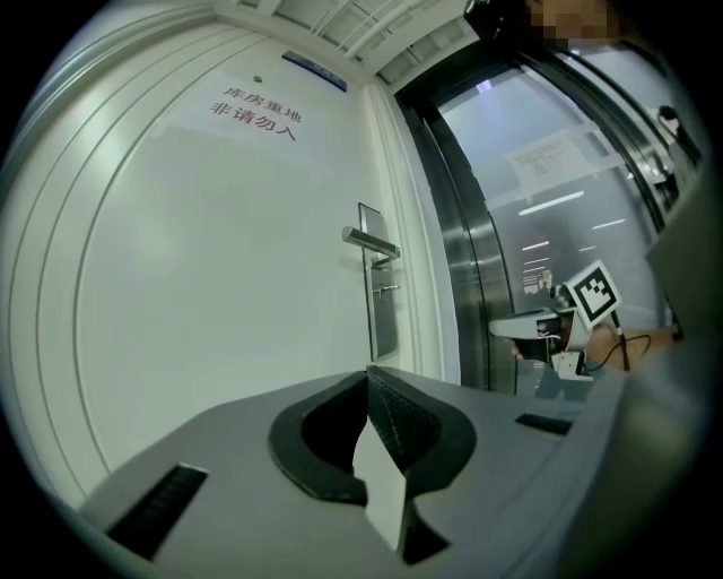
<question>how far is it the key at (x=384, y=288) to pixel (x=223, y=337)
Round it. Tell me briefly.</question>
<answer>Just about 28cm.</answer>
<question>For my depth test, please say which of pixel (x=223, y=337) and the key at (x=384, y=288) is the farther object. Answer in a sentence.</question>
<answer>The key at (x=384, y=288) is further away.</answer>
<question>How far away from the viewer does pixel (x=510, y=322) sit? Round it. Answer in a sentence.</question>
<answer>The depth is 20cm.</answer>
<question>Depth-wise, how much farther is pixel (x=330, y=346) than pixel (x=214, y=340)? Round it. Tell me briefly.</question>
<answer>10cm more distance.</answer>
<question>Pixel (x=406, y=417) closer than pixel (x=235, y=295)?</question>
<answer>Yes.</answer>
